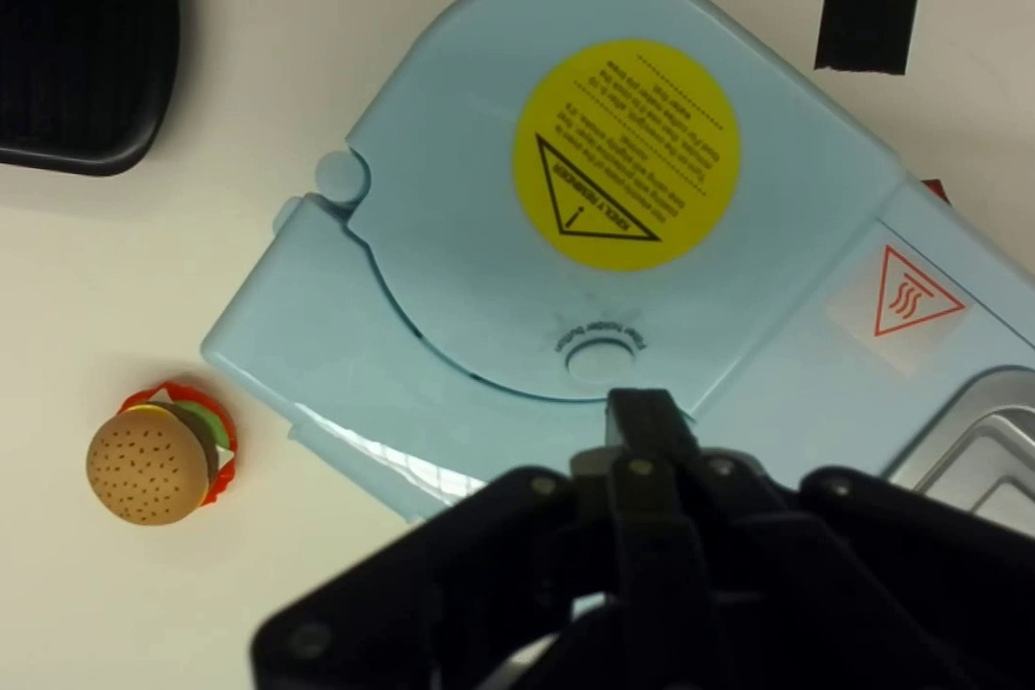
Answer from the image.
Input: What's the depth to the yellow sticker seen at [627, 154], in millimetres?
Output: 206 millimetres
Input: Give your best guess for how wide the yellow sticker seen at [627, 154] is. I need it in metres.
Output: 0.066 metres
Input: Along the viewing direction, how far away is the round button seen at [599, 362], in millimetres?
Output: 216 millimetres
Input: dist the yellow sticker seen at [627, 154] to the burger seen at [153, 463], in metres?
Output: 0.320 metres
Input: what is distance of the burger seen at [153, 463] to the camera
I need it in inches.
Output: 15.4 inches
